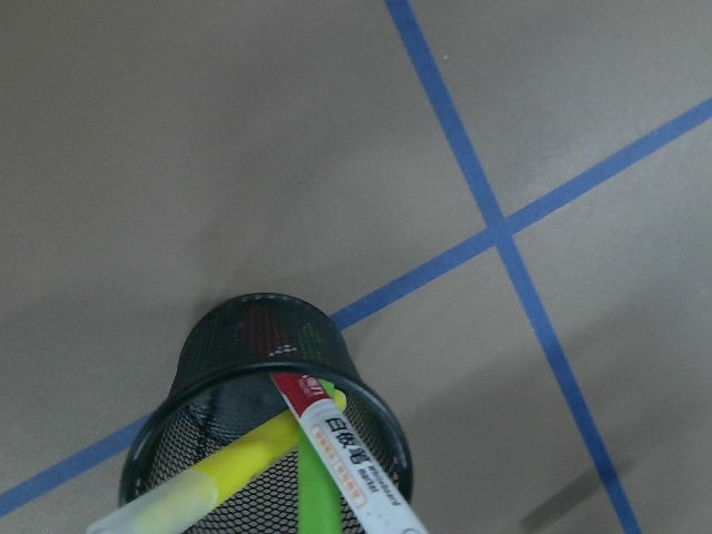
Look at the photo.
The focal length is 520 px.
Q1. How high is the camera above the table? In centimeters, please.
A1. 23.2

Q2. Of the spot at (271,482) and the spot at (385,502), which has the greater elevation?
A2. spot at (385,502)

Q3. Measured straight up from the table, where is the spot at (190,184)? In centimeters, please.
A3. 0.0

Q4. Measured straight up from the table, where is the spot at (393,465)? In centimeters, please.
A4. 8.0

